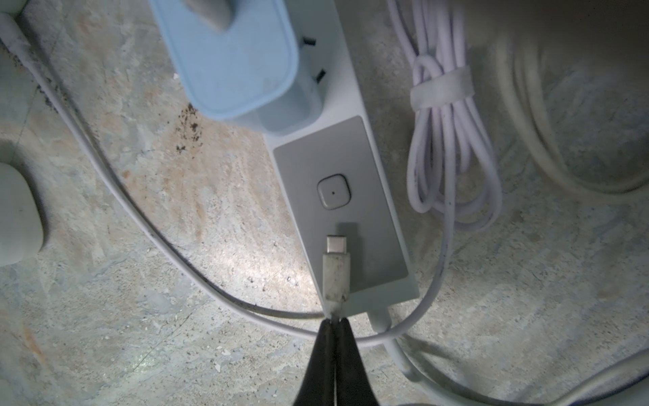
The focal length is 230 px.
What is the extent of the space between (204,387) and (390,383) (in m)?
0.12

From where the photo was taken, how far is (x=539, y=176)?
116 mm

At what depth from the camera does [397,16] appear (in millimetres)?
108

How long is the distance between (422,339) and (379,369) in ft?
0.10

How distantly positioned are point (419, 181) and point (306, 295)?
9.0cm

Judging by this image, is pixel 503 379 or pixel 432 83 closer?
pixel 432 83

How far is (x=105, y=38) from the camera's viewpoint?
128 millimetres

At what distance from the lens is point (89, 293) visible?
155 millimetres

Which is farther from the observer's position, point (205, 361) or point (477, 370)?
point (205, 361)

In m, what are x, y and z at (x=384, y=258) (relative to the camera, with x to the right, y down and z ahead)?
(0.023, 0.023, 0.098)

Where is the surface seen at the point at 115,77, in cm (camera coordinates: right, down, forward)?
(-12.4, -6.6, 13.1)

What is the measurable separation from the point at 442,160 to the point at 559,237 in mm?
79

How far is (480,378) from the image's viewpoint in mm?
133

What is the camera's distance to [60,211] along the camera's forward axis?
148 millimetres

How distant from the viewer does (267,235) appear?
135 millimetres

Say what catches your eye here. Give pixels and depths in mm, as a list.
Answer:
- USB-C plug [336,261]: 90 mm
- power strip [354,196]: 95 mm

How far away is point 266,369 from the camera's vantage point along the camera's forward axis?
148 millimetres
